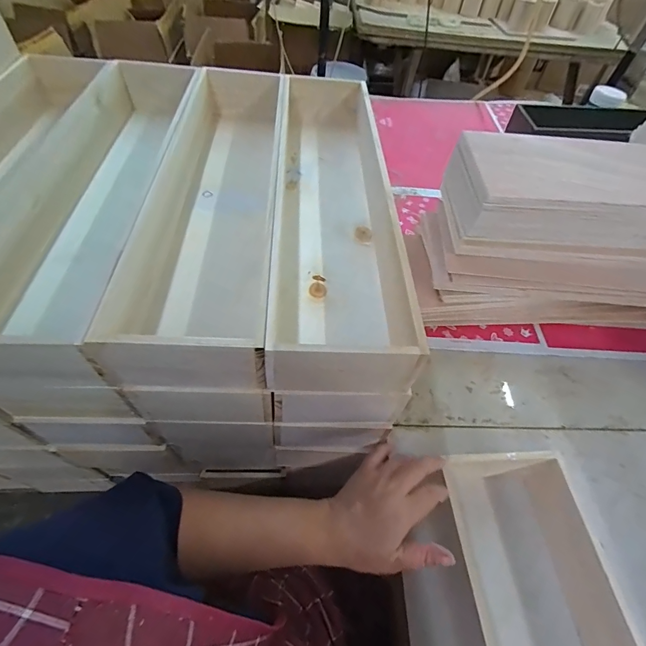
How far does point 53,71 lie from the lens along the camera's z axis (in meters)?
0.599

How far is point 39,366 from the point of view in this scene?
31.4cm

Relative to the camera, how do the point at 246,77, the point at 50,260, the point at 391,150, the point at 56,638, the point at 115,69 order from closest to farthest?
the point at 56,638
the point at 50,260
the point at 115,69
the point at 246,77
the point at 391,150

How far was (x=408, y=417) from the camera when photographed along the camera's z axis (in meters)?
0.493

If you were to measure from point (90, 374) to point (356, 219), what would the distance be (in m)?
0.378

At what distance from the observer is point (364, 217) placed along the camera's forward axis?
1.733ft

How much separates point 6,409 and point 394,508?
1.313 ft

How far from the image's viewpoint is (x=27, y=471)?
527 millimetres

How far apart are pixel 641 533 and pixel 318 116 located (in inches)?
29.89

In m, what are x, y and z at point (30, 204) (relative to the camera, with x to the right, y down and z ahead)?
(-0.329, -0.133, 0.409)

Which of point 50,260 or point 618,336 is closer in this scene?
point 50,260

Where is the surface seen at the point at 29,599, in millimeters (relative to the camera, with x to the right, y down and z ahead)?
(-112, 105, 138)

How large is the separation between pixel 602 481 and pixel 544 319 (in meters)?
0.225

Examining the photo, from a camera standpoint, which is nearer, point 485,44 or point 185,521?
point 185,521

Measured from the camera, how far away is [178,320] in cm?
39.0

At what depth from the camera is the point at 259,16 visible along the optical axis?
1.363m

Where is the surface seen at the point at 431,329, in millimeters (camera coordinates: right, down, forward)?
(172, 11, 577)

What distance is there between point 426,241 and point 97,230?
1.469ft

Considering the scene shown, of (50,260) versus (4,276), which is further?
(50,260)

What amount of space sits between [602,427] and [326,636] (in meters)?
0.444

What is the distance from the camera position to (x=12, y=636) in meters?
0.129

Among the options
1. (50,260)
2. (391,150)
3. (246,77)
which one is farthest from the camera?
(391,150)

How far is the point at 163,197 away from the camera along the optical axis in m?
0.435
